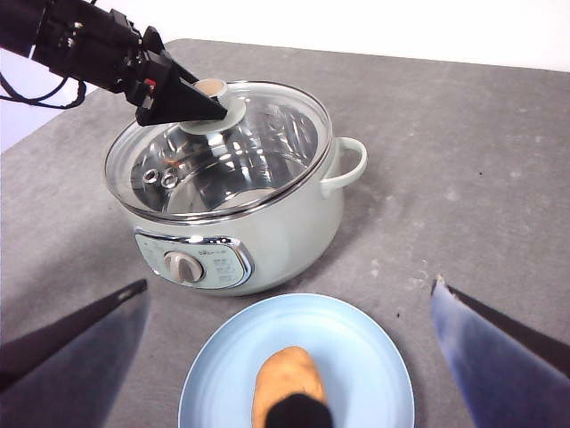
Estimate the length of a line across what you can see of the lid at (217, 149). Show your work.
Real size ≈ 23.0 cm
Edges: (121, 201), (314, 98)
Size in pixels = √((314 - 121)² + (201 - 98)²) = 219 px
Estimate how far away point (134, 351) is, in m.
0.12
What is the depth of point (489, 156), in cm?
54.2
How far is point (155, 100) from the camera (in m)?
0.37
